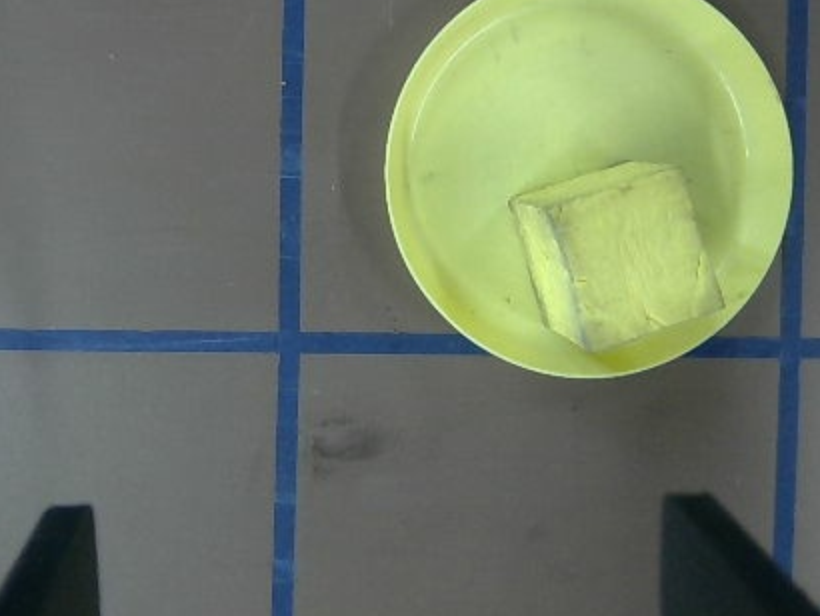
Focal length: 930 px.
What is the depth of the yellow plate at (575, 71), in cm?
42.6
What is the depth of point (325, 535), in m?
0.430
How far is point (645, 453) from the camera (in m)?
0.435
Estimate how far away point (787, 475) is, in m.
0.437
